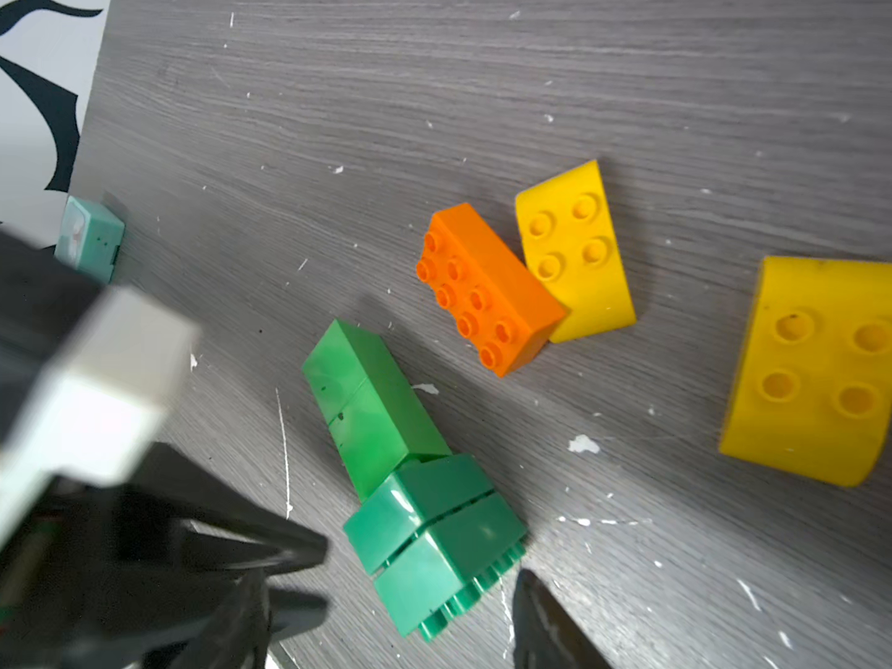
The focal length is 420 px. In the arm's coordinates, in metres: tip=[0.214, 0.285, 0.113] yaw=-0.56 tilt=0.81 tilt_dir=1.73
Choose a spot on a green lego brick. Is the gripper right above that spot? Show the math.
Green lego brick: at (424, 491)
Going straight down, the gripper lands at: (533, 504)
Gap right in the picture ≈ -0.021 m
Gap up in the picture ≈ 0.011 m
Picture right, in the arm's axes = (cos(yaw), sin(yaw)) = (cos(-0.56), sin(-0.56)) = (0.847, -0.531)
Picture up, in the arm's axes = (-sin(yaw), cos(yaw)) = (0.531, 0.847)
Move = gap right · picture right + gap up · picture up = -0.021 · (0.847, -0.531) + 0.011 · (0.531, 0.847) = (-0.012, 0.020) m
Goal = tip + move = (0.214, 0.285) + (-0.012, 0.020) = (0.202, 0.305) m
Distance to move = √((-0.012)² + 0.020²) = 0.023 m
Lined up (within 0.02 m)? 0.023 ≥ 0.02, so no
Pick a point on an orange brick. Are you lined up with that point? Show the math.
Orange brick: at (502, 306)
Going straight down, the gripper lands at: (533, 504)
Gap right in the picture ≈ 0.001 m
Gap up in the picture ≈ 0.074 m
Picture right, in the arm's axes = (cos(yaw), sin(yaw)) = (cos(-0.56), sin(-0.56)) = (0.847, -0.531)
Picture up, in the arm's axes = (-sin(yaw), cos(yaw)) = (0.531, 0.847)
Move = gap right · picture right + gap up · picture up = 0.001 · (0.847, -0.531) + 0.074 · (0.531, 0.847) = (0.040, 0.062) m
Goal = tip + move = (0.214, 0.285) + (0.040, 0.062) = (0.254, 0.347) m
Distance to move = √(0.040² + 0.062²) = 0.074 m
Lined up (within 0.02 m)? 0.074 ≥ 0.02, so no
